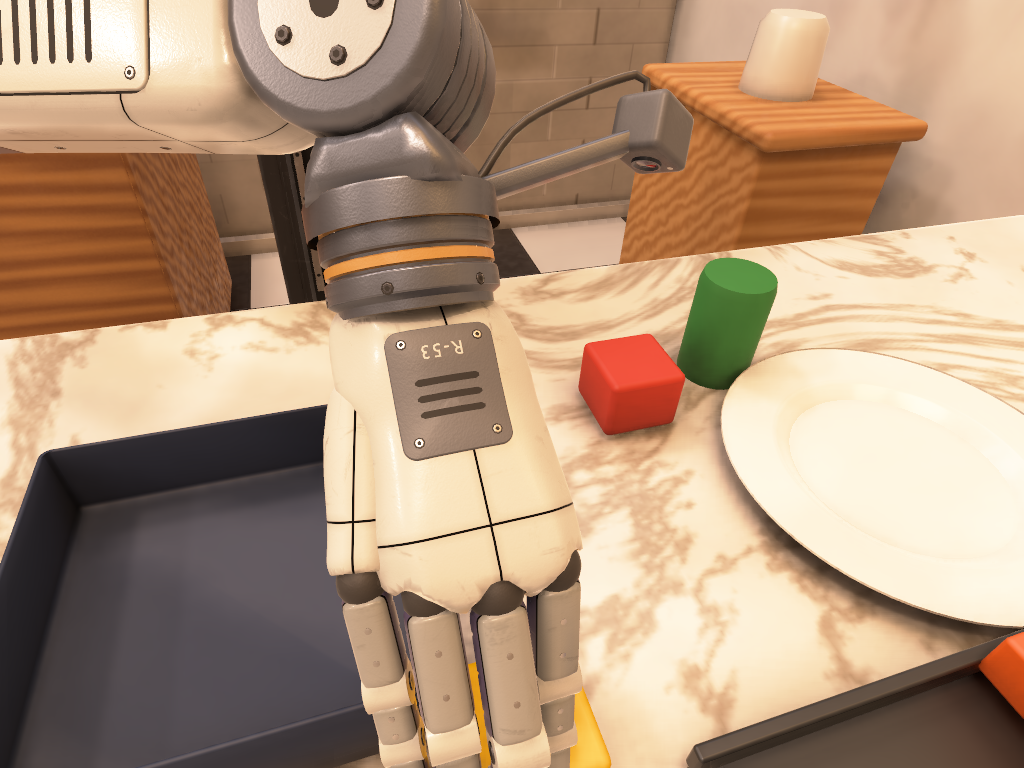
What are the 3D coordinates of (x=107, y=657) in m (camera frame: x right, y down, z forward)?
(-0.212, 0.144, 0.326)

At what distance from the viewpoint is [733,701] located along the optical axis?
1.070ft

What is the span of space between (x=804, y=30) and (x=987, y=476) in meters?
1.127

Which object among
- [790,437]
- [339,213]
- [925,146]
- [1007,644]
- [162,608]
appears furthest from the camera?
[925,146]

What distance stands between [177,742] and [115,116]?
0.277 metres

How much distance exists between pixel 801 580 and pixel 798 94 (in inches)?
49.32

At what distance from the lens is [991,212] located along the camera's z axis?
1293mm

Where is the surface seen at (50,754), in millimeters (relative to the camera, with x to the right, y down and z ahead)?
(-216, 173, 290)

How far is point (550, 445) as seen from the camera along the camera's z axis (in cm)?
20.3

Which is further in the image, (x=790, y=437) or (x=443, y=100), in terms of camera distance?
(x=790, y=437)

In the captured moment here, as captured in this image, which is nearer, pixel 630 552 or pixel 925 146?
pixel 630 552

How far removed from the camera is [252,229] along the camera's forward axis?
225.7cm

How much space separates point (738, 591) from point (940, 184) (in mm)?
1424

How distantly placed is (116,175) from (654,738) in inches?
49.32

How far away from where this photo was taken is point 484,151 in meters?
2.335

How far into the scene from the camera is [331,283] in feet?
0.648

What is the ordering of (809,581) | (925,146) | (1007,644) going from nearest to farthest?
1. (1007,644)
2. (809,581)
3. (925,146)

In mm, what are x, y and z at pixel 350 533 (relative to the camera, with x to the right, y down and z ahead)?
(-47, 44, 182)

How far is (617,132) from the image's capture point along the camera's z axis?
23.0 centimetres

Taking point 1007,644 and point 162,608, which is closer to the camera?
point 1007,644

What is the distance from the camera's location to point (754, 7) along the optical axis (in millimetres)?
1847

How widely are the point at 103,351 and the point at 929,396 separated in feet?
2.257

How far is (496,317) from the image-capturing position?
20.7cm
